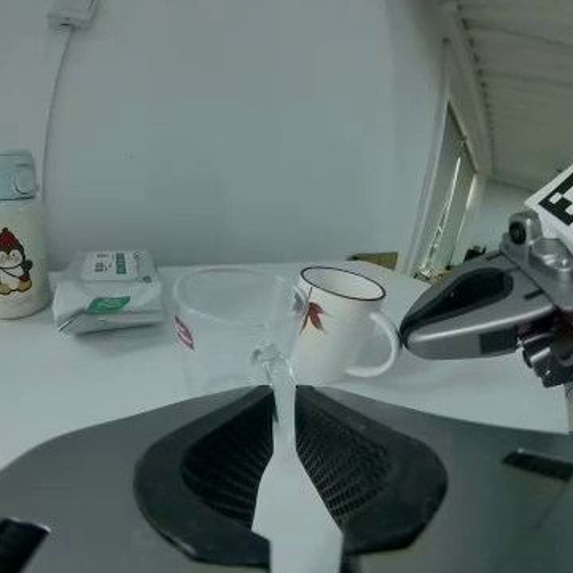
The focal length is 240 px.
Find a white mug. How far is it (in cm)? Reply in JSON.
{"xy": [322, 362], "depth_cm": 19.1}
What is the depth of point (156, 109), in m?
0.415
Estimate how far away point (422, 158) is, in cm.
134.7
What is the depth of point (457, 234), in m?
3.651
